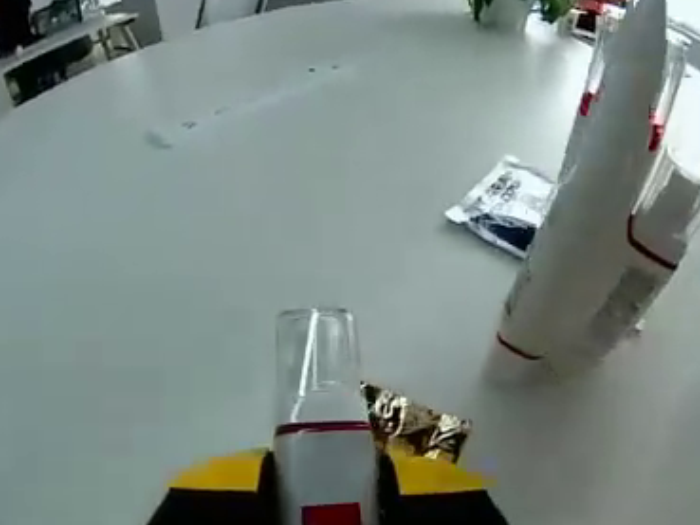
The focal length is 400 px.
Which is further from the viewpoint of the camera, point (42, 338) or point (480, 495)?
point (42, 338)

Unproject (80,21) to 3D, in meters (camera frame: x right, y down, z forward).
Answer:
(-2.075, -1.939, 2.187)

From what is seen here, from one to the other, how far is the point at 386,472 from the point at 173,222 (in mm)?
243

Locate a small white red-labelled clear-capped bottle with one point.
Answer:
(325, 474)

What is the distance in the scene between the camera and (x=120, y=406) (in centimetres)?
17.1

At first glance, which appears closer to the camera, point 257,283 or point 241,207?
point 257,283

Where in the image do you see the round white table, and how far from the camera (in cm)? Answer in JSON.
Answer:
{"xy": [88, 275], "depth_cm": 23.8}

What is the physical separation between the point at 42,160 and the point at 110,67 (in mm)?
436

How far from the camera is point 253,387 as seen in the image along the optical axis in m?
0.18

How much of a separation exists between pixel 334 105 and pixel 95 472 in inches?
15.78

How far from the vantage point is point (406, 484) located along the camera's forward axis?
0.283 ft

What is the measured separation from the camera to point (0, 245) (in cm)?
26.6

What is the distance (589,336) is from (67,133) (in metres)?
0.61

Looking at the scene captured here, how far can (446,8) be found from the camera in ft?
3.27

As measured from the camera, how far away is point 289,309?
217mm

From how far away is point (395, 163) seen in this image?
0.32 meters

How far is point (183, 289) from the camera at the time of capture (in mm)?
229

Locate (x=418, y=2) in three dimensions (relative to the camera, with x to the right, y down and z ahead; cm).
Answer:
(22.8, -81.8, 105.7)

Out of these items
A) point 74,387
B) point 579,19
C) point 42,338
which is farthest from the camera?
point 579,19
